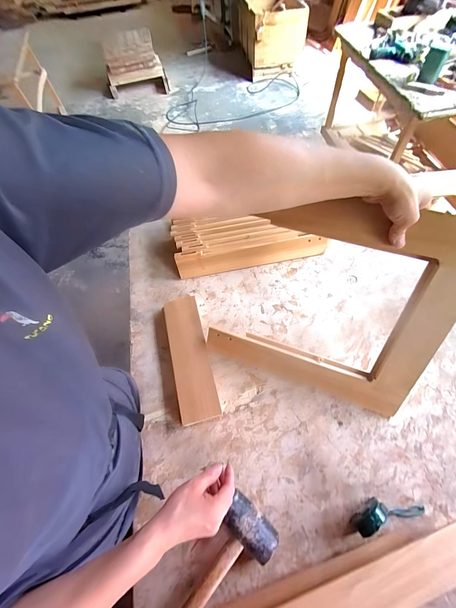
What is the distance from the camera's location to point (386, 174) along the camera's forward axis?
0.316 meters

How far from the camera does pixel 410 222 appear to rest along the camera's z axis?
1.191 feet

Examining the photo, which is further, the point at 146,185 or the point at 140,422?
the point at 140,422

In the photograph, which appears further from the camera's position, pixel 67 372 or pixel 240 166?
pixel 67 372

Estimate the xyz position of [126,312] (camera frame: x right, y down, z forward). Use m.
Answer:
(-0.703, 0.071, 1.789)

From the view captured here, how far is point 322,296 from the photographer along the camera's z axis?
2.294 ft

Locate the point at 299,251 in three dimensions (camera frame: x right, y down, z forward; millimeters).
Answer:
(218, -157, 762)

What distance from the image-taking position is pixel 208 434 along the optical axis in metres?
0.543

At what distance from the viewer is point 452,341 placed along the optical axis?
599mm

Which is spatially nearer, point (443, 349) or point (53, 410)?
point (53, 410)

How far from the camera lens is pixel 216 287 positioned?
0.747 meters

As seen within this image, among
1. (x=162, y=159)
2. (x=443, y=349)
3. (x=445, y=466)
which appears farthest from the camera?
(x=443, y=349)

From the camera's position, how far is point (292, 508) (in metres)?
0.465

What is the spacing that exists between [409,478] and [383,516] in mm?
114

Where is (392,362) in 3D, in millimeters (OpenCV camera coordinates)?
(329, 118, 484)

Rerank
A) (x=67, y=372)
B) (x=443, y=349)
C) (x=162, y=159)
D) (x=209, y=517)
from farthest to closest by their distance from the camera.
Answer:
(x=443, y=349)
(x=209, y=517)
(x=67, y=372)
(x=162, y=159)

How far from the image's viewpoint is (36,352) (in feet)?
0.849

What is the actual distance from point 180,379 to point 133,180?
1.557 feet

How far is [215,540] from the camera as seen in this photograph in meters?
0.447

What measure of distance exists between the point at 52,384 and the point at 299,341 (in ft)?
1.707

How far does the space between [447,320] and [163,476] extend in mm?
612

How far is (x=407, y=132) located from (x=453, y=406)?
5.279ft

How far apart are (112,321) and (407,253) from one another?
1.744 m
